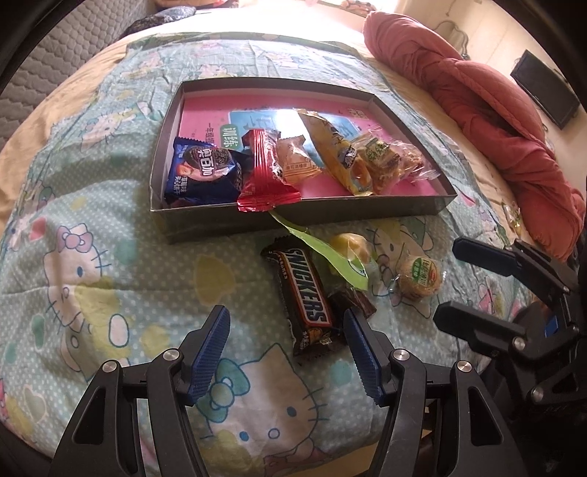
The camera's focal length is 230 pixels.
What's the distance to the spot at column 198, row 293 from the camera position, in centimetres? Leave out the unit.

13.6

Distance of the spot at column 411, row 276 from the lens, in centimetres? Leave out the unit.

16.1

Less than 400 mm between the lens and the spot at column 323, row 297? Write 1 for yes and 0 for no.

1

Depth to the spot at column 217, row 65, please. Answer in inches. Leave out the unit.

11.7

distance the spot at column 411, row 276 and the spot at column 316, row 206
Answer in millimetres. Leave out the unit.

94

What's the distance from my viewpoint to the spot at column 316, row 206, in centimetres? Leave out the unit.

15.8

